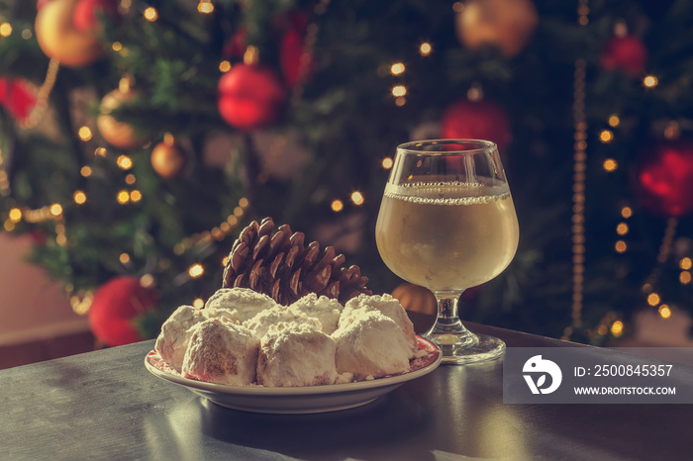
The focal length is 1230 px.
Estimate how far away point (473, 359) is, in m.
0.73
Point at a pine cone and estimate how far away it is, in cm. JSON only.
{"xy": [289, 265], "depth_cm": 77.8}
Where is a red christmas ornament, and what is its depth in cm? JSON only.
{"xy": [120, 310], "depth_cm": 142.6}
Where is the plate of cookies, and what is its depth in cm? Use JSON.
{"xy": [290, 350], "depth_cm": 62.4}
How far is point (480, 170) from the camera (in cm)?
73.3
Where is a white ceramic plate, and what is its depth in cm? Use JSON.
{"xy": [299, 393], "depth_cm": 61.6}
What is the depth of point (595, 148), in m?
1.30
